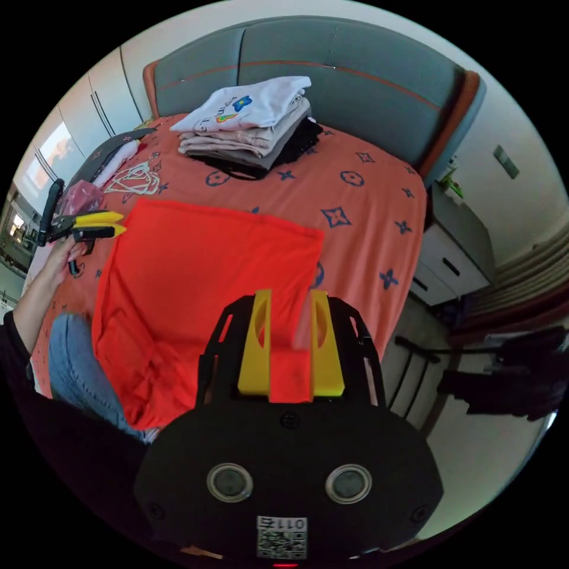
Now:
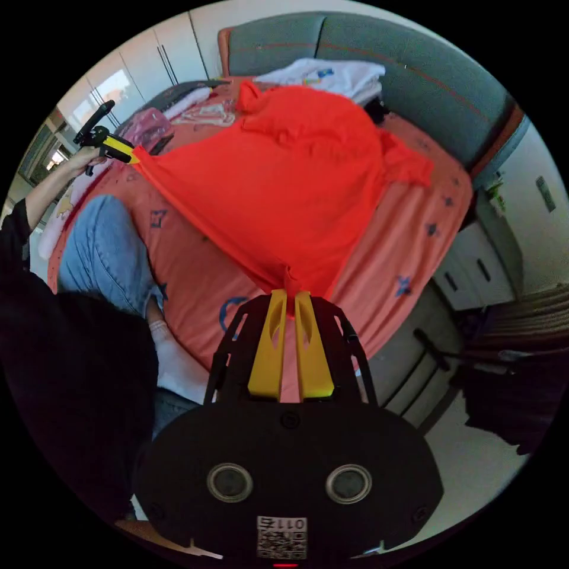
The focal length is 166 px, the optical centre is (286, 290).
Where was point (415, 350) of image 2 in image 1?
[402, 355]
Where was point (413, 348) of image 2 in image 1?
[398, 354]
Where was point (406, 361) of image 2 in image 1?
[394, 368]
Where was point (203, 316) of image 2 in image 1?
hidden
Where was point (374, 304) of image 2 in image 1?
hidden
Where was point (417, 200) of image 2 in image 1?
[367, 246]
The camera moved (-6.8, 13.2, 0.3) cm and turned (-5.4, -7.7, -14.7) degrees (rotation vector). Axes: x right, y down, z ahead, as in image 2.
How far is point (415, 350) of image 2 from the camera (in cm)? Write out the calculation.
In image 1: (402, 355)
Lens distortion: too large to triangulate
Depth by eye ≈ 71.5 cm
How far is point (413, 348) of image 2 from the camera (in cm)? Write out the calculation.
In image 1: (398, 354)
Lens distortion: too large to triangulate
Depth by eye ≈ 71.8 cm
